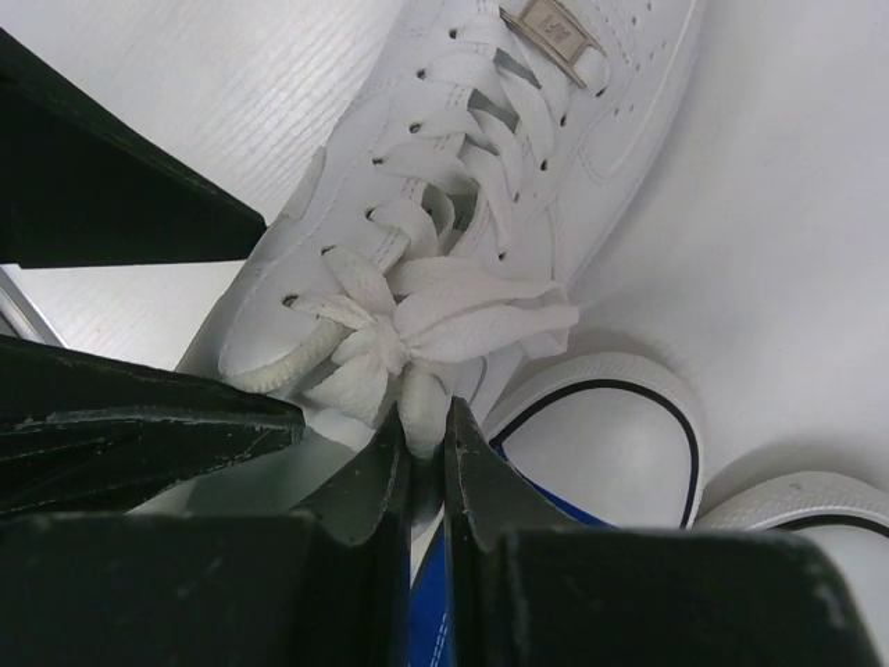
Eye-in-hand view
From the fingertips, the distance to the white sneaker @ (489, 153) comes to 7.1 centimeters.
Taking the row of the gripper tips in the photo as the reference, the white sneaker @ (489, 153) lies above it.
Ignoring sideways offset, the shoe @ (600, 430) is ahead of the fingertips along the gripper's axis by 1.8 centimeters.
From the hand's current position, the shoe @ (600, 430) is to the right.
